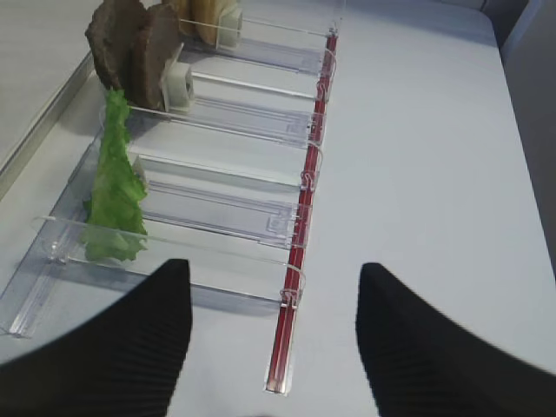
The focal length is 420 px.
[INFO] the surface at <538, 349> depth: 299 millimetres.
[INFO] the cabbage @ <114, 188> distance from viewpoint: 262 millimetres.
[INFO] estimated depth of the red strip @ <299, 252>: 325 millimetres.
